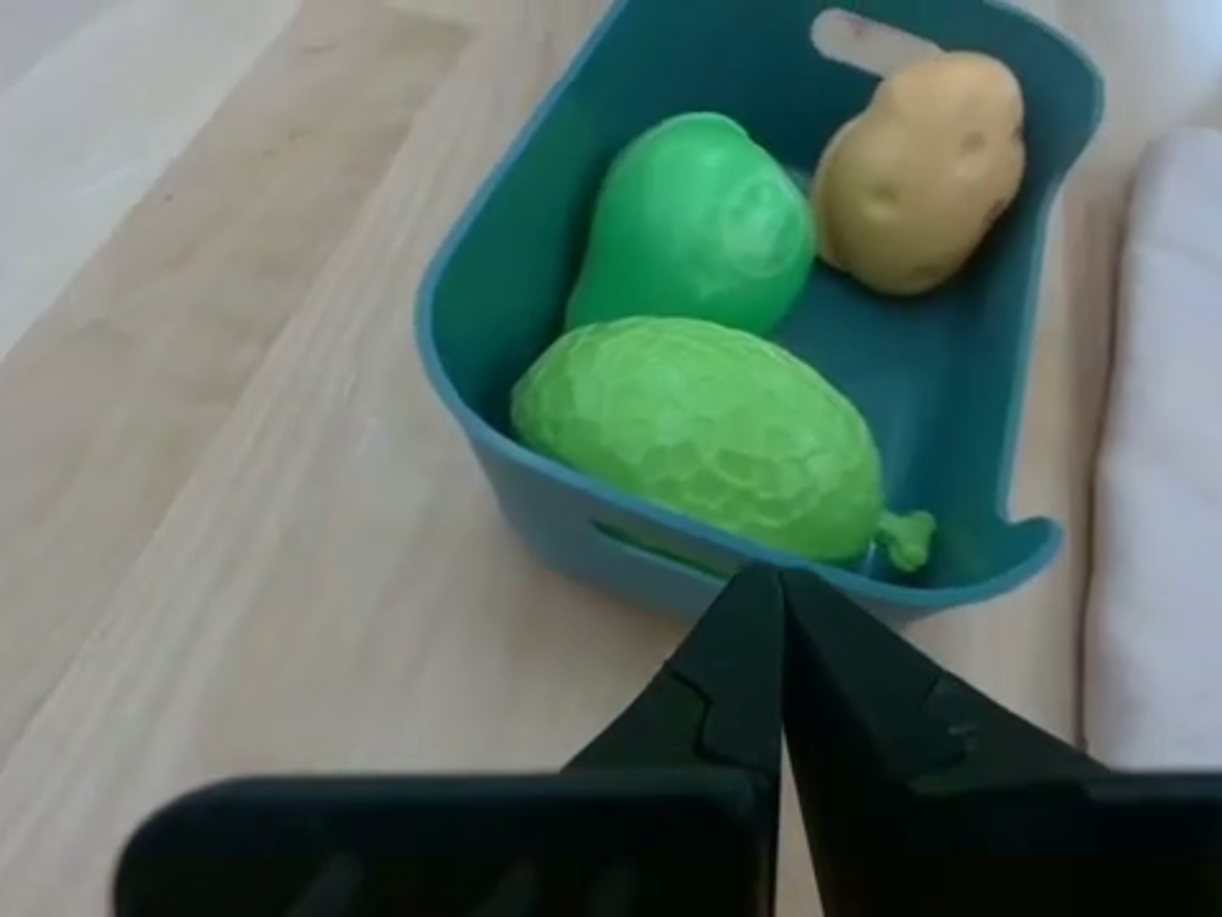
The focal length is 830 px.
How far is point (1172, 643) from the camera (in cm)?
17.0
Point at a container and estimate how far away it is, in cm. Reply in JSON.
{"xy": [925, 357], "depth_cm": 20.3}
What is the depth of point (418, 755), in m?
0.15
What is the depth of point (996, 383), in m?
0.17
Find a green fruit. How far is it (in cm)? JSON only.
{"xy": [665, 403], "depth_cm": 13.5}
